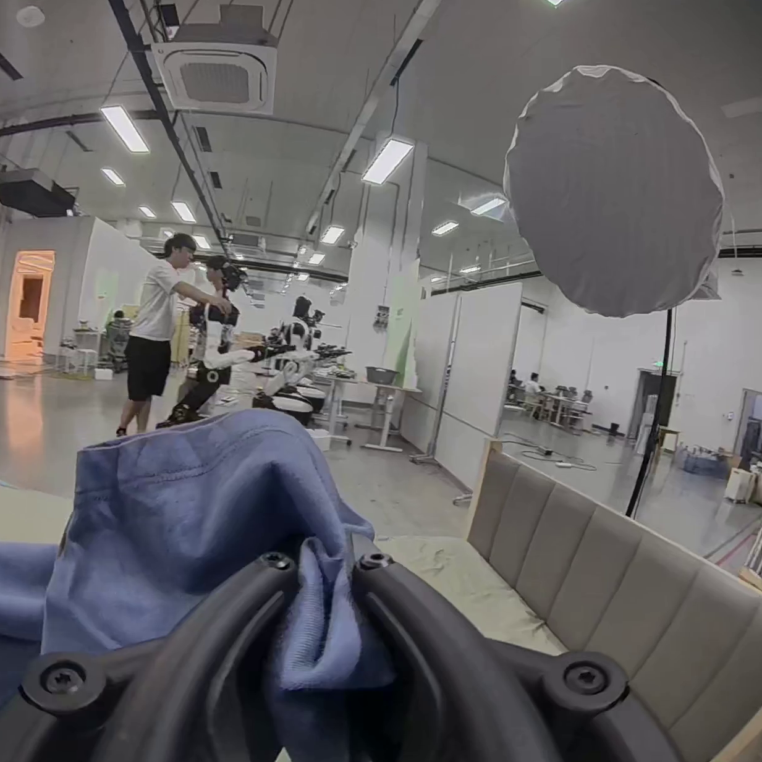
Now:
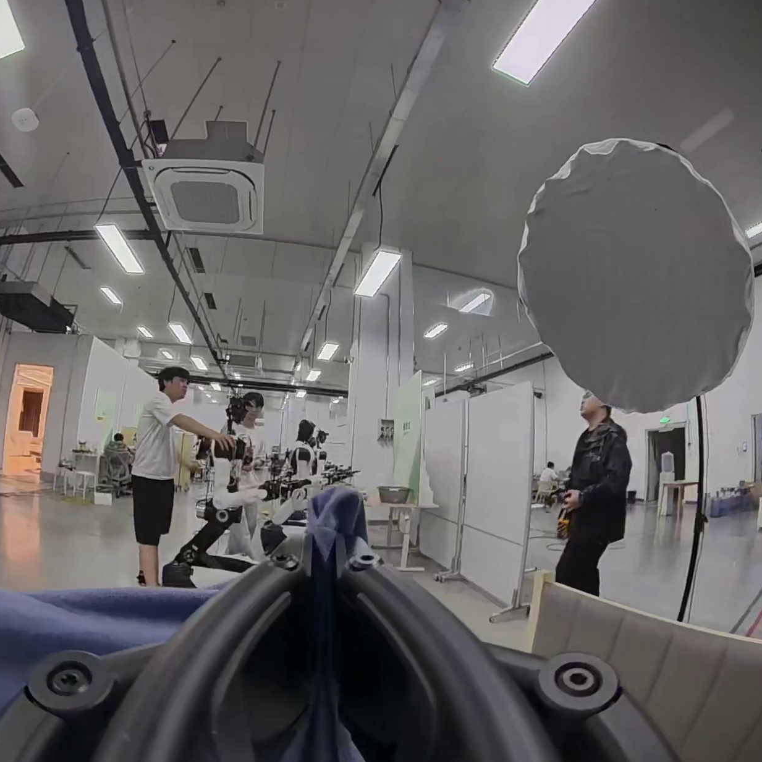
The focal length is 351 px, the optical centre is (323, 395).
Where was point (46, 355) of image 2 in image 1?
[47, 240]
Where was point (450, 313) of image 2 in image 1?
[461, 212]
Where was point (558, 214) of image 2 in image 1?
[546, 122]
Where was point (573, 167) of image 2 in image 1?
[565, 83]
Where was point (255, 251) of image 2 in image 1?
[264, 132]
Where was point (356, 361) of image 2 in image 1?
[359, 246]
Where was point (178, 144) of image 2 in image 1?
[190, 28]
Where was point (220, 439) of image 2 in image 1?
[214, 303]
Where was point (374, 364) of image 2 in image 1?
[377, 251]
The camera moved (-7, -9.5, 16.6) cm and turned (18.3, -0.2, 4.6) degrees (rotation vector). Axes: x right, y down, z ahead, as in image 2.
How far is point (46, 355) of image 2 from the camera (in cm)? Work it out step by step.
Same point in image 1: (47, 240)
Lens distortion: too large to triangulate
Depth by eye ≈ 595.9 cm
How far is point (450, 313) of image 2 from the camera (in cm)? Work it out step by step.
Same point in image 1: (461, 212)
Lens distortion: too large to triangulate
Depth by eye ≈ 800.6 cm
